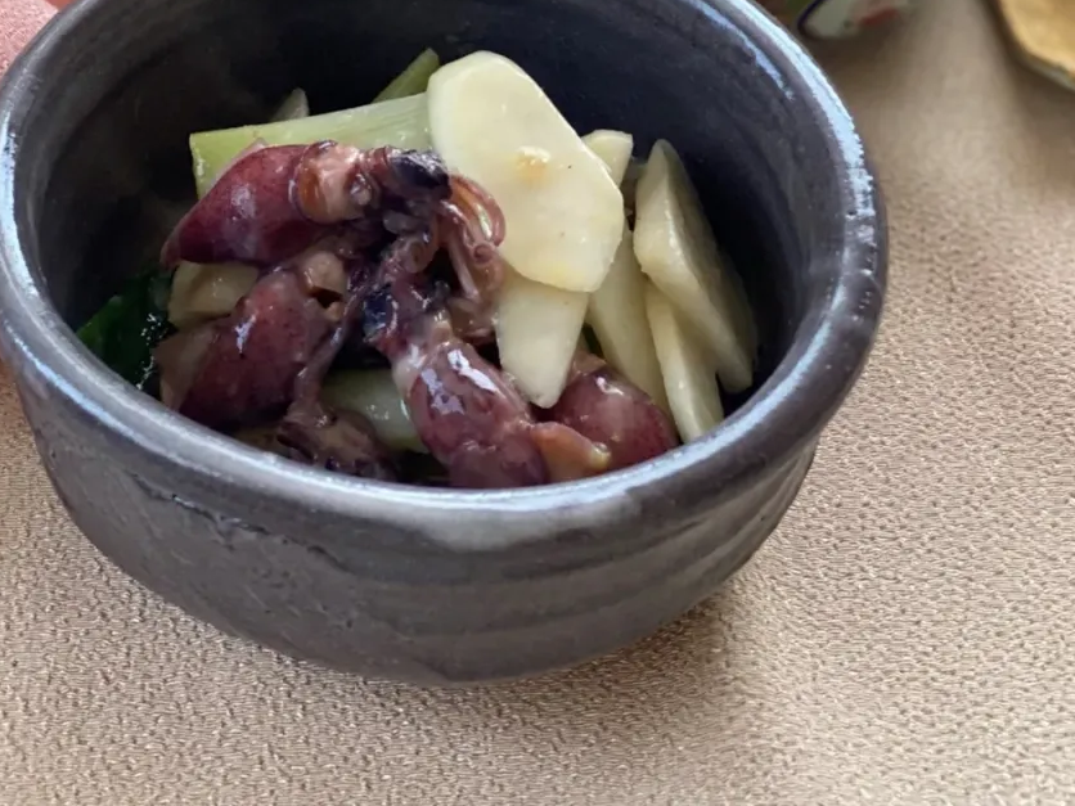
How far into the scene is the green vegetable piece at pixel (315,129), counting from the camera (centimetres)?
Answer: Around 29.7 cm.
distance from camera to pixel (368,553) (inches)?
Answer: Around 9.3 in.
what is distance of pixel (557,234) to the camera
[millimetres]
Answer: Around 279 mm.
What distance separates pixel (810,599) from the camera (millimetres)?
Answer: Around 290 mm.
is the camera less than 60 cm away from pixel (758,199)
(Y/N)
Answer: Y.
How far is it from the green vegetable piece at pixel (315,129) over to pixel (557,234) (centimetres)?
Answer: Around 3.8 cm.
